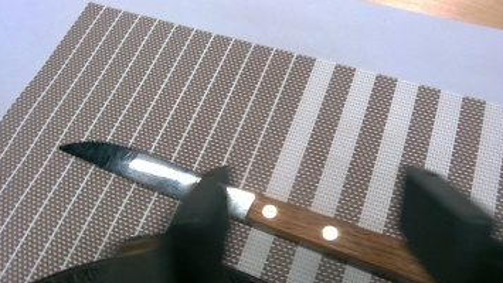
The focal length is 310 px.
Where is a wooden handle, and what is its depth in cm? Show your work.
Pixel: (374, 251)
Edge pixels: (341, 256), (353, 226)
Apparent size = sqrt((353 - 341)^2 + (256 - 226)^2) = 32 px
Real size: about 1.3 cm
Distance from the camera = focal length * real size / apparent size = 310 * 1.3 / 32 = 12.6 cm
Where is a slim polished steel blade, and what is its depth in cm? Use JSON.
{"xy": [172, 180], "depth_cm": 14.9}
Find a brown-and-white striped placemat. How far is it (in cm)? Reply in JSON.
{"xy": [149, 84], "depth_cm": 17.0}
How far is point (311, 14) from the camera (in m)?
0.181
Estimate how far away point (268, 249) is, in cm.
13.7
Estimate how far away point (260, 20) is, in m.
0.181
